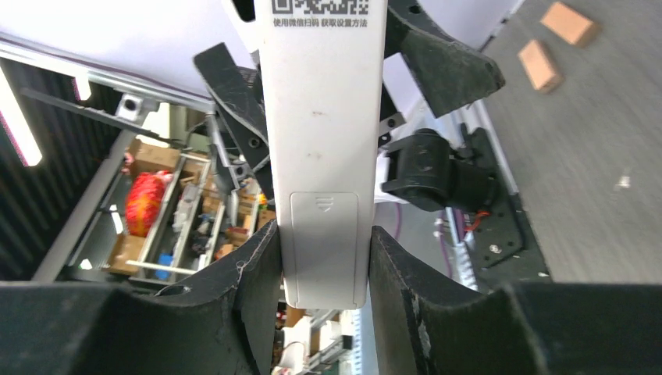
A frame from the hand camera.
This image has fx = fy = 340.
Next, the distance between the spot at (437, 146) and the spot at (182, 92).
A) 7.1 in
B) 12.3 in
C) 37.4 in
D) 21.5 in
D)
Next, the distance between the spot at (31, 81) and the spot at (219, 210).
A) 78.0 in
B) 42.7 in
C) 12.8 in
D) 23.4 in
A)
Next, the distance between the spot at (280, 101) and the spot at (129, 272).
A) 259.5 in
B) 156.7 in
B)
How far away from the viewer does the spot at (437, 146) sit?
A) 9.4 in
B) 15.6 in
B)
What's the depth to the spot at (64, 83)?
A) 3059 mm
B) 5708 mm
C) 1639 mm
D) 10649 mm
A)
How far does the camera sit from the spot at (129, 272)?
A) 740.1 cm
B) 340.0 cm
B)
